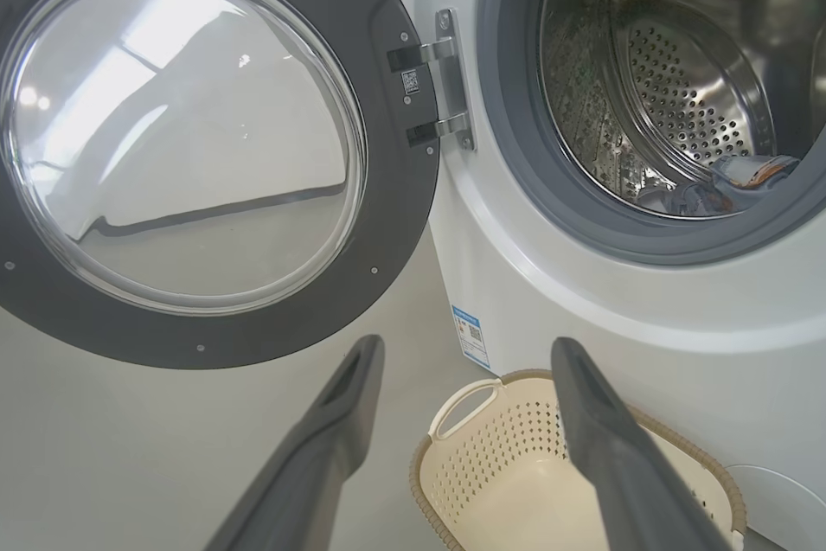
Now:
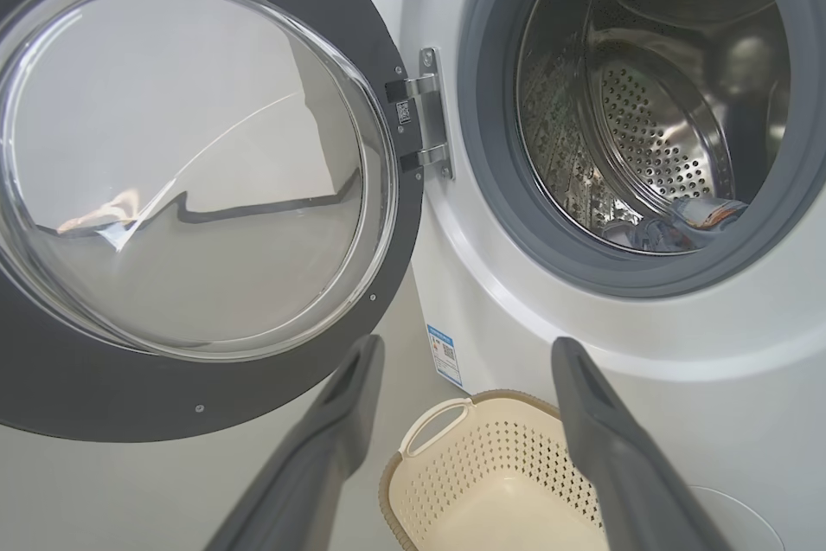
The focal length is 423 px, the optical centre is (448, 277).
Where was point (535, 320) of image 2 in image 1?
[566, 295]
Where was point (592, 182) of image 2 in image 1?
[621, 150]
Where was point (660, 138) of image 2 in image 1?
[693, 100]
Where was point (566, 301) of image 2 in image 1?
[599, 273]
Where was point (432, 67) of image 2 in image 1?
[449, 30]
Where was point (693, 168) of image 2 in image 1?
[730, 129]
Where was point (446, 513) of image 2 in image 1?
[478, 495]
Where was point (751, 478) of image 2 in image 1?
[806, 455]
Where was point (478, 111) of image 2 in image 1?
[499, 74]
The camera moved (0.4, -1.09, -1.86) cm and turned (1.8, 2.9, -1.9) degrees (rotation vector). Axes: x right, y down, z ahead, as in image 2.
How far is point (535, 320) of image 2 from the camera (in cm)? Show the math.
In image 1: (566, 295)
Lens distortion: small
With the camera's turn undone = (566, 295) rotated by (-1.8, -2.9, 1.9) degrees = (543, 312)
Disparity in x = 543 - 535 = 8 px, too small to triangulate
Depth by eye ≈ 49.8 cm
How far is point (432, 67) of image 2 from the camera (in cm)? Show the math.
In image 1: (449, 30)
Lens distortion: small
With the camera's turn undone = (449, 30) rotated by (-1.8, -2.9, 1.9) degrees = (436, 47)
Disparity in y = 47 - 67 = -20 px
Pixels from centre = 47 - 277 = -230 px
Depth = (focal length · move down - pixels from centre · move ahead) / disparity = (423 · (-1.09) - (-230) · (-1.86)) / (-20) = (-461.07 - 427.8) / (-20) = -888.87 / (-20) = 44.4 cm
